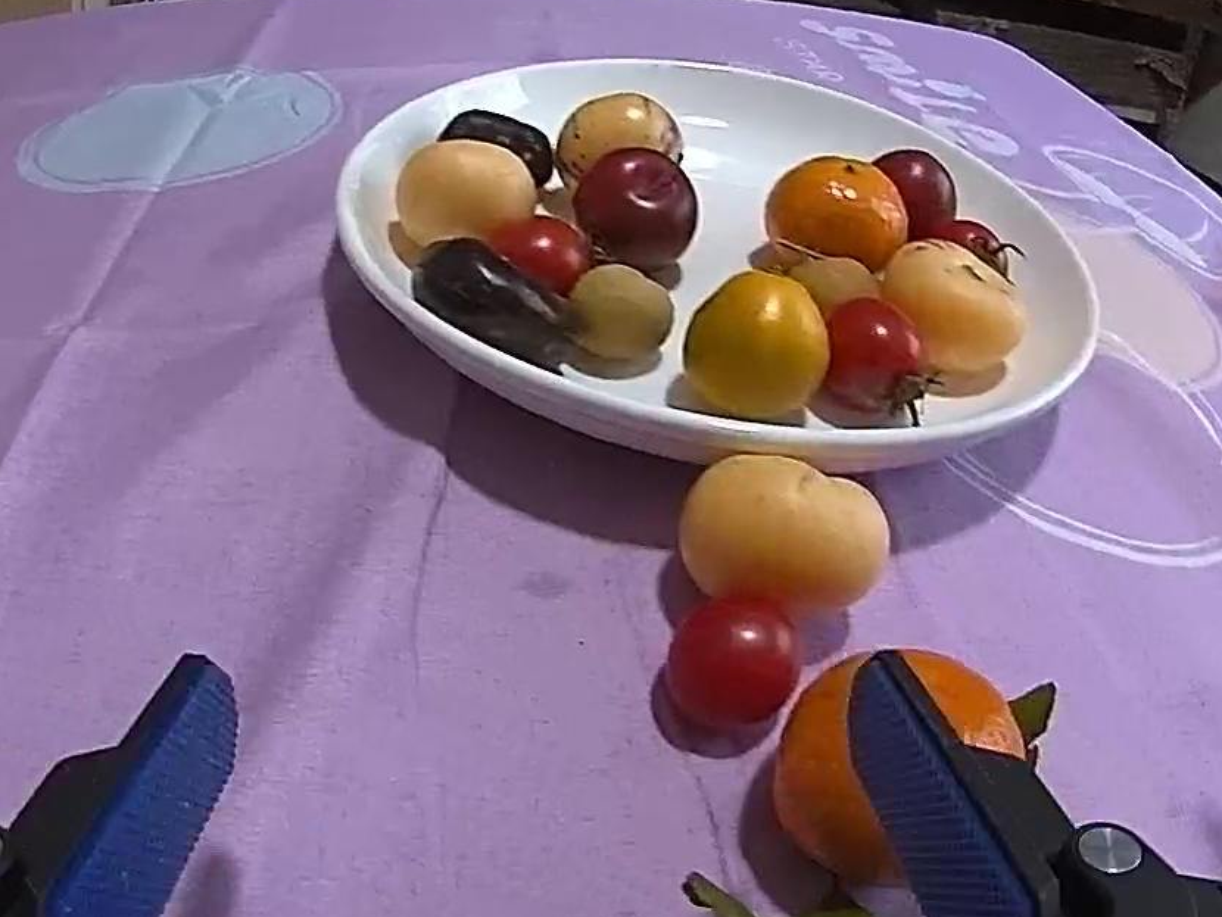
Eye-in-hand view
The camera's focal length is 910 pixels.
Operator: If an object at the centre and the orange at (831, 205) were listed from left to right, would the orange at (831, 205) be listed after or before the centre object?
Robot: after
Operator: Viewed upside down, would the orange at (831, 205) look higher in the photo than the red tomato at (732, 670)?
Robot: no
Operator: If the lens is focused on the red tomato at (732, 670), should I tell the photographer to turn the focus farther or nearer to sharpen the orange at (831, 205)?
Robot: farther
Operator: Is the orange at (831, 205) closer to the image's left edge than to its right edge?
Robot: no
